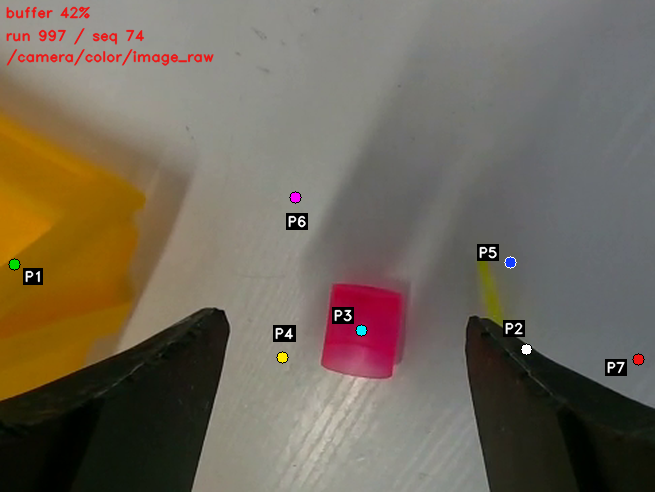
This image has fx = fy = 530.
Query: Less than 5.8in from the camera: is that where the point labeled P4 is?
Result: no
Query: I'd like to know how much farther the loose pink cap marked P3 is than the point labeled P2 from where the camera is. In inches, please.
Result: approximately 2.9in
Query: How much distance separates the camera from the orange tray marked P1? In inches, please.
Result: approximately 6.4in
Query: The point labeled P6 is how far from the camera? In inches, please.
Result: approximately 8.0in
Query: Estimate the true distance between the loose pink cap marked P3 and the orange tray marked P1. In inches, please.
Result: approximately 4.4in
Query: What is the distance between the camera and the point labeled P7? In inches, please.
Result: approximately 6.8in
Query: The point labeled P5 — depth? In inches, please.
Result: approximately 7.2in
